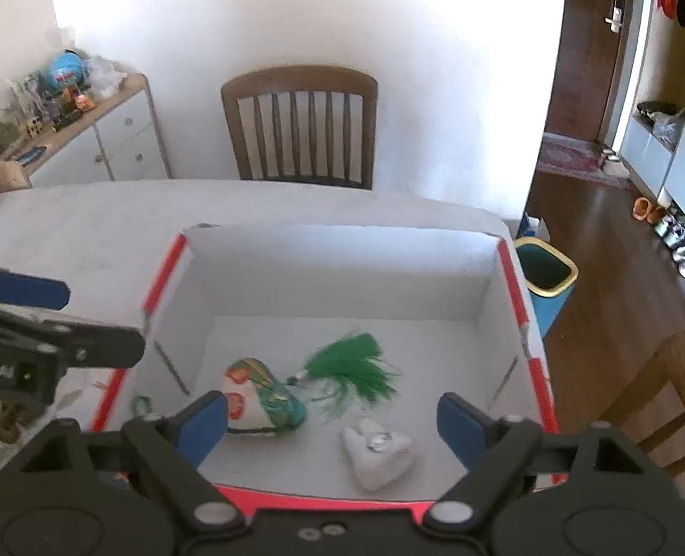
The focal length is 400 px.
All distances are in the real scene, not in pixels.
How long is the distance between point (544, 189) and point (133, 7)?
215.9 centimetres

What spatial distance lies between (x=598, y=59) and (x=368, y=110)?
228.7 cm

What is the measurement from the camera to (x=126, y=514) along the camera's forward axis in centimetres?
4.8

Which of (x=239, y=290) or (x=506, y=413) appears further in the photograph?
(x=239, y=290)

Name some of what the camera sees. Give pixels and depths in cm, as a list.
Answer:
- red-rimmed box (519, 309): 26.4 cm
- embroidered sachet (263, 395): 29.1 cm

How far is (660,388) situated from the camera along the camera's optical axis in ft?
1.27

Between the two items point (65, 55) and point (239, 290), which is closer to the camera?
point (239, 290)

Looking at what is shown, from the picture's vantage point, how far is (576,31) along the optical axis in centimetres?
198.9

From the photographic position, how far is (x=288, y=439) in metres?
0.30

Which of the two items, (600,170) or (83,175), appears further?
(600,170)

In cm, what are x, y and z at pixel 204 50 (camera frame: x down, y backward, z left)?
(-72.4, -106.2, 42.5)

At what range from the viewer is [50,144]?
813mm

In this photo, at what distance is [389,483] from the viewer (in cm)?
27.0

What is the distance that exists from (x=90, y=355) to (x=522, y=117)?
1269 mm

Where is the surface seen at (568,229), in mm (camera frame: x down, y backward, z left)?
(-262, -1779, -1132)

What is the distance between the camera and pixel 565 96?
233.6cm

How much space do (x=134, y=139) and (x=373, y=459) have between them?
1.26 m

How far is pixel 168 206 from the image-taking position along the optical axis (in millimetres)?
570
